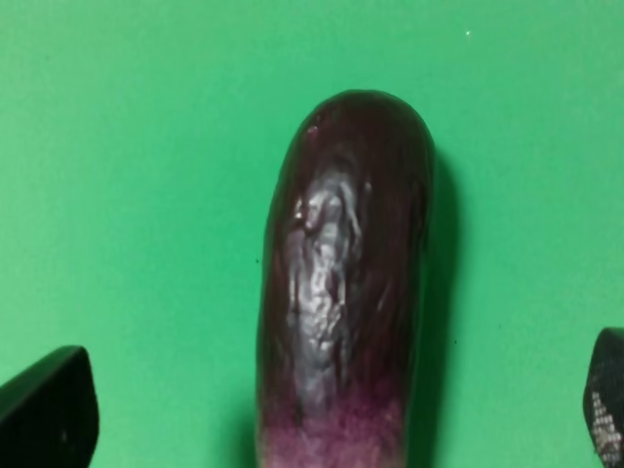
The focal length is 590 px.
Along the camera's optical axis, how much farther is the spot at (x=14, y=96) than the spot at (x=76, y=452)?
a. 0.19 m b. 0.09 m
b
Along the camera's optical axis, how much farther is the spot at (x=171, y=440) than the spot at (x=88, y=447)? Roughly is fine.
0.07 m
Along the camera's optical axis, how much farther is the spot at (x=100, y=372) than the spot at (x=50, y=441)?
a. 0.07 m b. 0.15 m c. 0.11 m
a
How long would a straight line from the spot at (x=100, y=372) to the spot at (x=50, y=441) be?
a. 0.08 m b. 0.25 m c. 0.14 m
a
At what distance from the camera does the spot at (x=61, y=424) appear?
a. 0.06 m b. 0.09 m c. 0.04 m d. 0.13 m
b
